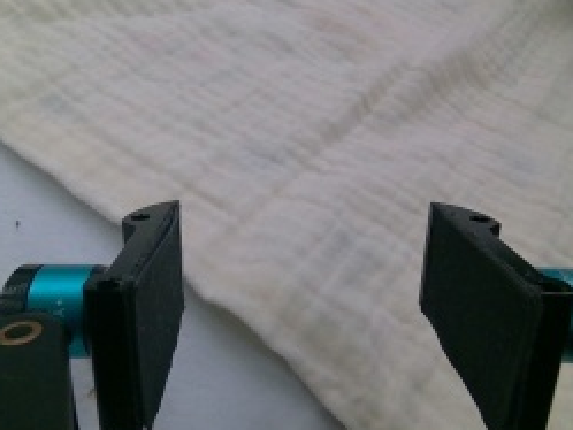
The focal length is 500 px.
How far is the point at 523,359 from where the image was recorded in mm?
73

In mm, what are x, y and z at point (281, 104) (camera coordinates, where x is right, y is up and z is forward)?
(-2, 43, 197)

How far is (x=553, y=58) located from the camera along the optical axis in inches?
9.90

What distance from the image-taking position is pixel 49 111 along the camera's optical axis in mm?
174

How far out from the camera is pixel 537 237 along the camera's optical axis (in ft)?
0.59

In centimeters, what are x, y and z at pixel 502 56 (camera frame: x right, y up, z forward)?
(10.3, 7.6, 24.6)

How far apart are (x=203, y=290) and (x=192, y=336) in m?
0.01

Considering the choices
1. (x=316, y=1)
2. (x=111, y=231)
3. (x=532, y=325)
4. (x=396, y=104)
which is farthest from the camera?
(x=316, y=1)

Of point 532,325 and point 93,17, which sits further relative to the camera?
point 93,17

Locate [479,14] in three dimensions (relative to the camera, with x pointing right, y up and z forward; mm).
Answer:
(100, 104, 265)

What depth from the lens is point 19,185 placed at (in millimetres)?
153

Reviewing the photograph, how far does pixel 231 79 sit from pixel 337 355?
11.8cm

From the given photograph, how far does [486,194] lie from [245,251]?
0.309 feet

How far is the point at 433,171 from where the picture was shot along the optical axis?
0.622ft

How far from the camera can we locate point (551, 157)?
0.676 feet

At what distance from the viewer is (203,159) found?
173 millimetres

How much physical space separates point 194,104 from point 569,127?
15.9 cm

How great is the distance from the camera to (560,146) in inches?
8.34

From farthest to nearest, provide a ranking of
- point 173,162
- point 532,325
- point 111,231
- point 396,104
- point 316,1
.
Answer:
point 316,1
point 396,104
point 173,162
point 111,231
point 532,325

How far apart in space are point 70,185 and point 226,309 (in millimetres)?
66

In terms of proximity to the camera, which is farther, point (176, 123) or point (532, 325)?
point (176, 123)

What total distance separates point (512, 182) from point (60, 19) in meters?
0.20

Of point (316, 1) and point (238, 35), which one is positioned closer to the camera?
point (238, 35)
